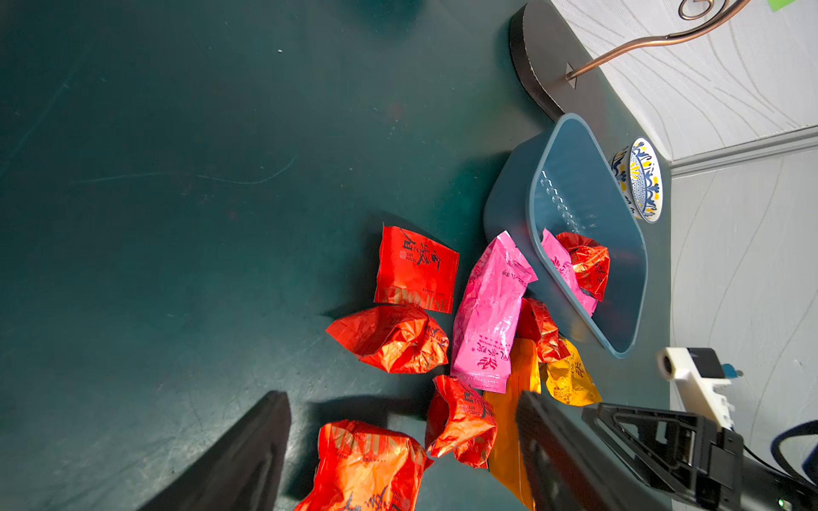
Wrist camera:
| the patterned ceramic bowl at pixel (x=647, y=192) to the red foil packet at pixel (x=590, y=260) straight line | 24 cm. |
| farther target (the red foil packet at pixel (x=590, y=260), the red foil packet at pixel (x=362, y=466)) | The red foil packet at pixel (x=590, y=260). |
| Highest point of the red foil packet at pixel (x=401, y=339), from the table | 5 cm. |
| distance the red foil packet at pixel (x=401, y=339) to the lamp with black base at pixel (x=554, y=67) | 38 cm. |
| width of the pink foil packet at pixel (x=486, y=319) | 5 cm. |
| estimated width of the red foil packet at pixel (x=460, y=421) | 5 cm. |
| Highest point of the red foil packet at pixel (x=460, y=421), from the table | 5 cm. |
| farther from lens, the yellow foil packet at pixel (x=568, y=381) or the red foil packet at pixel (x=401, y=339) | The yellow foil packet. |
